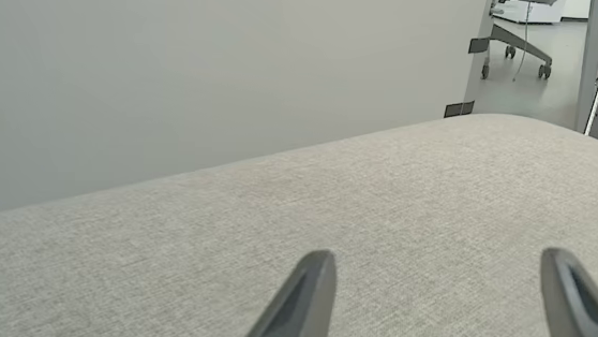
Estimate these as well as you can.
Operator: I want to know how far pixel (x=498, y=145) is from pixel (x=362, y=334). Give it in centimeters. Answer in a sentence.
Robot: I'd say 28.5 cm.
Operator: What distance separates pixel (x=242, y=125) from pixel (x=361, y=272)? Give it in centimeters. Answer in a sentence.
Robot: I'd say 37.5 cm.
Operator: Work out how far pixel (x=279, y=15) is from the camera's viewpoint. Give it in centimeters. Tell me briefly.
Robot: Close to 55.6 cm.
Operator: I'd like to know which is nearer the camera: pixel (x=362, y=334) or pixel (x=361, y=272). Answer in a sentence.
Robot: Pixel (x=362, y=334) is in front.
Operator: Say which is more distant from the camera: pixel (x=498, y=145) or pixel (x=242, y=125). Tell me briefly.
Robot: Pixel (x=242, y=125), by depth.
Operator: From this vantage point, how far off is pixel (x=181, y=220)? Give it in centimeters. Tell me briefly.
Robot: Depth: 26.9 cm.
